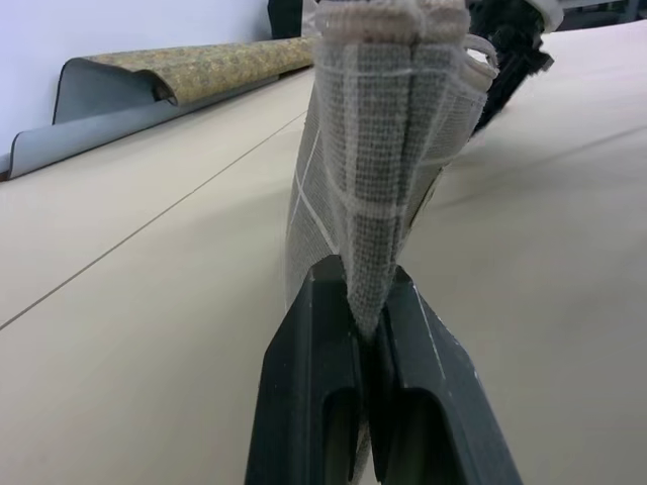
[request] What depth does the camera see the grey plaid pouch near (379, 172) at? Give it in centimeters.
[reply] ~5.9 centimeters
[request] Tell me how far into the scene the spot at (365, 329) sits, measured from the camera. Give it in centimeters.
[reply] ~6.4 centimeters
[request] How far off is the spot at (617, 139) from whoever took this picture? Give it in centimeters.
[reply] ~26.9 centimeters
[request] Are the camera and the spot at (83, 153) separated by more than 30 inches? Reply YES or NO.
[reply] NO
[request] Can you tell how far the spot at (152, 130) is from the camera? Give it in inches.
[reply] ~22.1 inches
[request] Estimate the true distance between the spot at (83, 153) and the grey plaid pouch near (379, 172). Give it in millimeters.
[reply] ~600 millimeters
